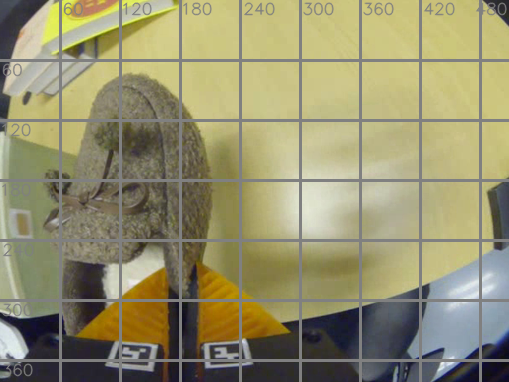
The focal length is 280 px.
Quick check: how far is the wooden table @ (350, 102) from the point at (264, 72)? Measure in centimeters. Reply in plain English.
Straight line: 11.7 centimeters.
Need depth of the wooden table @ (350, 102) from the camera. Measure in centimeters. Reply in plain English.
Maybe 29.4 centimeters.
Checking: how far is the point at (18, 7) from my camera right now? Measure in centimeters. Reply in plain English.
It's about 34.3 centimeters away.
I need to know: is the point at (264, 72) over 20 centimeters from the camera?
yes
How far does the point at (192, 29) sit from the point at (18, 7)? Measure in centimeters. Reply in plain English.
That's roughly 53.0 centimeters.
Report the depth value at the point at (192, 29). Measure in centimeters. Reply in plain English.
The camera is 36.0 centimeters from the point at (192, 29).
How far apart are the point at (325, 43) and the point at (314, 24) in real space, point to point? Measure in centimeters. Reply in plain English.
About 3.9 centimeters, straight-line.
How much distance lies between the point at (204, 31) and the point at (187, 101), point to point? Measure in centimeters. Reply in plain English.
Approximately 13.6 centimeters.
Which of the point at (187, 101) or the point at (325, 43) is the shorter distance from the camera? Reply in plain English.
The point at (325, 43), by the look of it.
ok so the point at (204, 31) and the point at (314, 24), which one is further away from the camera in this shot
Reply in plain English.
The point at (204, 31) is the more distant one.
